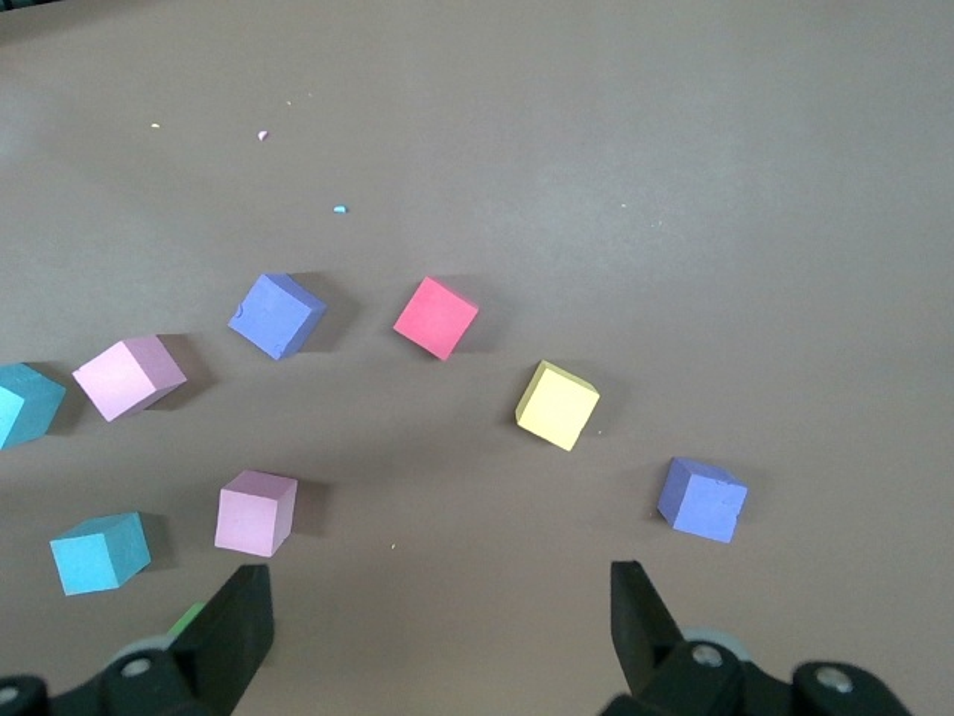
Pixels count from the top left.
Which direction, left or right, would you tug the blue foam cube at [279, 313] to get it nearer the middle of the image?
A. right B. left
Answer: A
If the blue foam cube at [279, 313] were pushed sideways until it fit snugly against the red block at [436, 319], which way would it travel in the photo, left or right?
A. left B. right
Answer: B
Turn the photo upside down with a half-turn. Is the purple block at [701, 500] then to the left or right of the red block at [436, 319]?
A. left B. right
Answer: A
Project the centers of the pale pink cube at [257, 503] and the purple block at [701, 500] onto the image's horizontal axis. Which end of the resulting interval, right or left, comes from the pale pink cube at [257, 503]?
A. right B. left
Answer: B
